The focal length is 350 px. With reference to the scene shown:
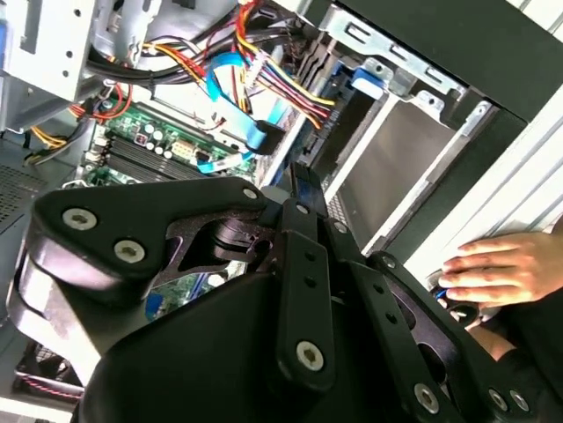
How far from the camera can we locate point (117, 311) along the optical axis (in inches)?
2.75

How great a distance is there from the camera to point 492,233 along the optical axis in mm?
437

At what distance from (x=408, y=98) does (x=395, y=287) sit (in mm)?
122

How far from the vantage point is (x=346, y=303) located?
0.096 meters

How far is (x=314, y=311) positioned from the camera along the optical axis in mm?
76

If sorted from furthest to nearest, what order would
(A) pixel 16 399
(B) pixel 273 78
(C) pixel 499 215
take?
(C) pixel 499 215
(A) pixel 16 399
(B) pixel 273 78

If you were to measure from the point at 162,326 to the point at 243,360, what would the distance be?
0.017m

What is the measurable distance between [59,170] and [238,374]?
37.3cm

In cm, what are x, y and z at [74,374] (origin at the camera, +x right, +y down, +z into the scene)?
(-20.9, 16.8, 35.0)

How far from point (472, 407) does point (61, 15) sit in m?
0.219

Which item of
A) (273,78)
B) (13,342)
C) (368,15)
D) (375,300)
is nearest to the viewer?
(375,300)

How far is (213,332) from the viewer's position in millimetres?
68

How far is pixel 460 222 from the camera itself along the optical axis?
1.407 ft

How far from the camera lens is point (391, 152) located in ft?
0.984

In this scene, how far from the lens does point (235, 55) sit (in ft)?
0.688

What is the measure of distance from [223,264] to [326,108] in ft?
0.386

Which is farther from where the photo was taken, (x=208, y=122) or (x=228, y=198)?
(x=208, y=122)

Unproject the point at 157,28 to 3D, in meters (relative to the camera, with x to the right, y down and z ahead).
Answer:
(-0.109, -0.161, 0.306)

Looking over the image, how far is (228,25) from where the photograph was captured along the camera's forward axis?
0.281 meters

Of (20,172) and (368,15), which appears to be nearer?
(368,15)

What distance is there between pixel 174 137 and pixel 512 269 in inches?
16.44

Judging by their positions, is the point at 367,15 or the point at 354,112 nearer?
the point at 367,15

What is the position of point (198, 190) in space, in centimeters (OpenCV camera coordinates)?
(-2.4, -0.5, 10.0)
